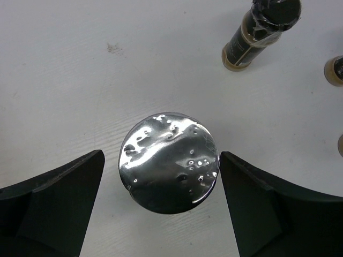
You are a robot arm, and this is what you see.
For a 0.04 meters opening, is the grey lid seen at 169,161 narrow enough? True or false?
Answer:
false
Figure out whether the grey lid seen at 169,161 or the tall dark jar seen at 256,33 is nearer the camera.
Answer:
the grey lid
